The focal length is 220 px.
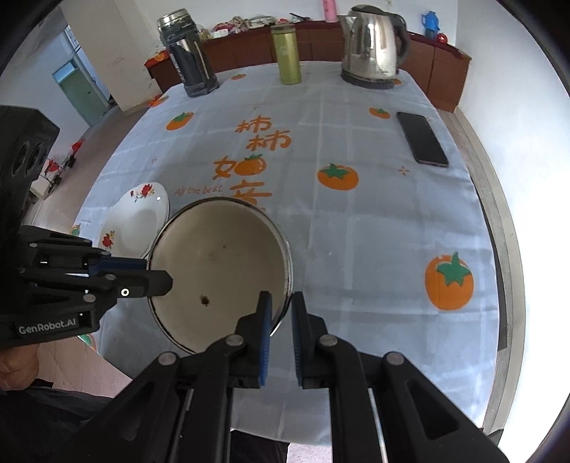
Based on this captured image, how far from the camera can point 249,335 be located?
0.085 meters

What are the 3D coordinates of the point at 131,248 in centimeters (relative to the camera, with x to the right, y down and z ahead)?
(-25.4, 0.8, 31.7)

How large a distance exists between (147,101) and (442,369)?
433.8 cm

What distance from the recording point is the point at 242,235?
0.156 metres

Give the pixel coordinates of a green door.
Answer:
(80, 93)

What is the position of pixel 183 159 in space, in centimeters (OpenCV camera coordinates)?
(-20.5, -18.2, 41.2)

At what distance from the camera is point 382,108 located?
38.9cm

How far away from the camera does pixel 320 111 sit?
405 millimetres

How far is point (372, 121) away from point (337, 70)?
32.7 cm

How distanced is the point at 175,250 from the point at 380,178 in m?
0.302

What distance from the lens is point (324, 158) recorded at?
1.116 feet

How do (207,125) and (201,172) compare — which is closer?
(201,172)

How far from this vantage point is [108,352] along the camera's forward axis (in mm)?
258

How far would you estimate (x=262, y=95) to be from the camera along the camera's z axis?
1.576 feet

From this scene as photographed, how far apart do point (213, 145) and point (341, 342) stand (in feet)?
1.461

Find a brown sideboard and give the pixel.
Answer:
(442,71)

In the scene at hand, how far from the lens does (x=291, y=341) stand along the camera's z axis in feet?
0.767

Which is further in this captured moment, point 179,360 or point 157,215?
point 157,215

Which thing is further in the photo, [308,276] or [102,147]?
[102,147]
